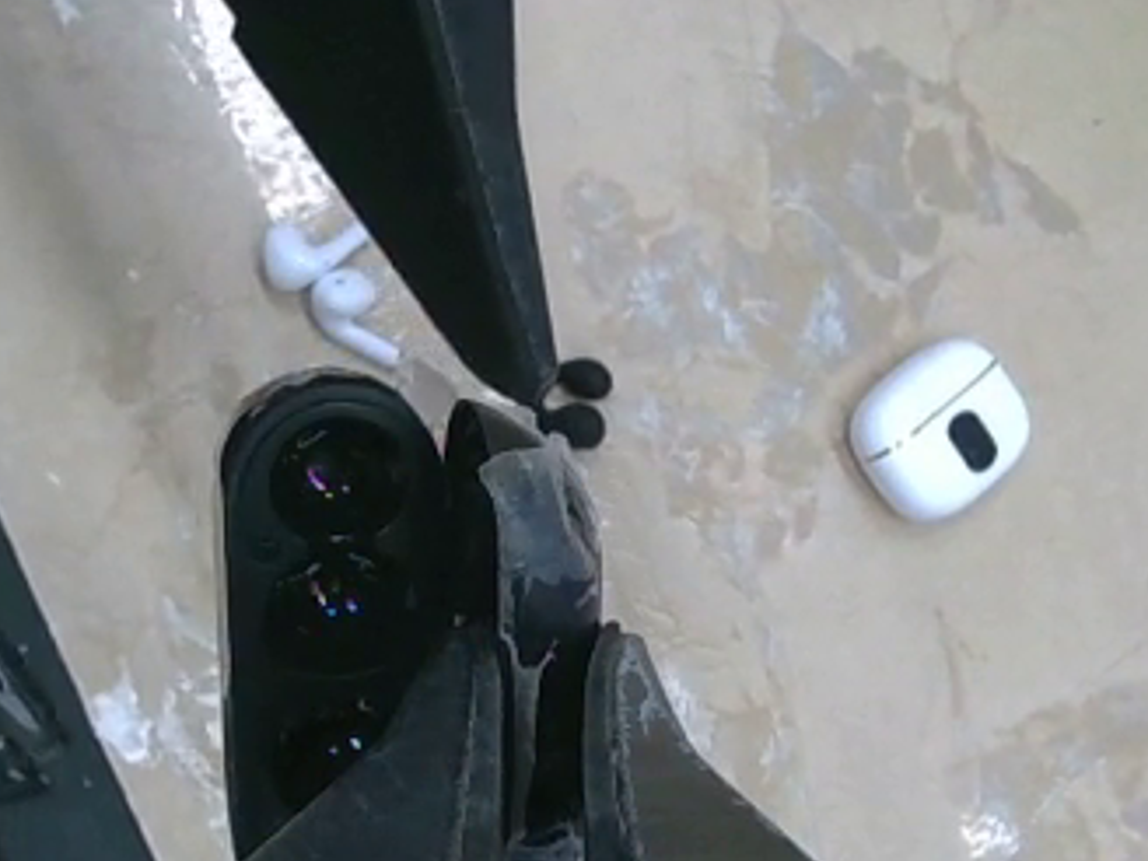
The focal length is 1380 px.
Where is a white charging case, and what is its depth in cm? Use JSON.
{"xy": [939, 432], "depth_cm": 40.0}
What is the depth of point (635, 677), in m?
0.13
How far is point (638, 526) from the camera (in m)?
0.40
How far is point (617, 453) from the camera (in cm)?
39.9
